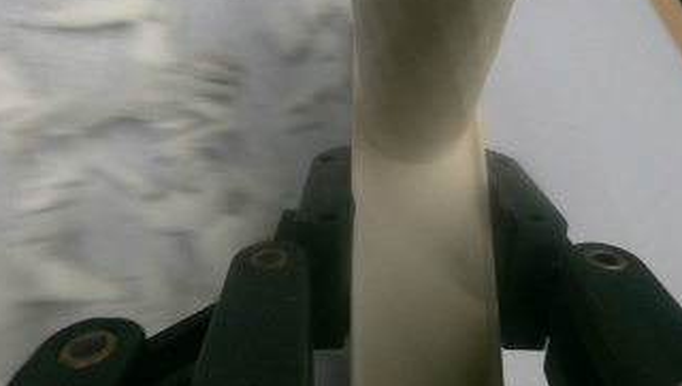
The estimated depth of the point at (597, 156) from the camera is 21.9 centimeters.
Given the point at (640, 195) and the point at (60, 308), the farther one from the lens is the point at (640, 195).
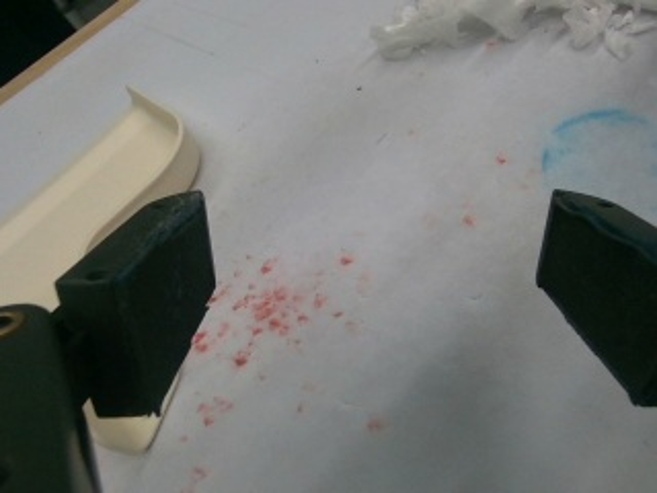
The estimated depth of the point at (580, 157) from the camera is 15.1 centimeters.
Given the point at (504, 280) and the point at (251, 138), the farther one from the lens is the point at (251, 138).
